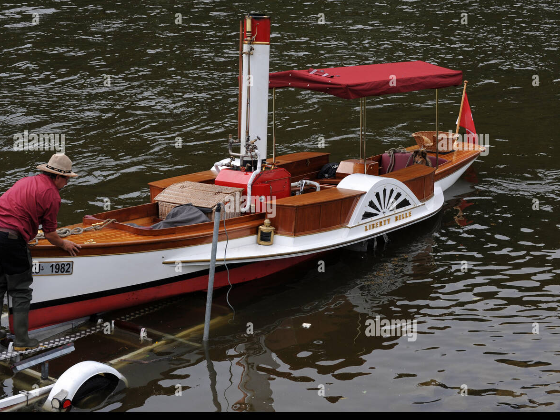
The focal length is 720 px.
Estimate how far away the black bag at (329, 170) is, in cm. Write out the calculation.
Edge pixels: (317, 177), (338, 163)
Real size: about 46.8 cm
Size in pixels = sqrt((338 - 317)^2 + (177 - 163)^2) = 25 px
Depth = focal length * real size / size in pixels = 720 * 46.8 / 25 = 1347.8 cm
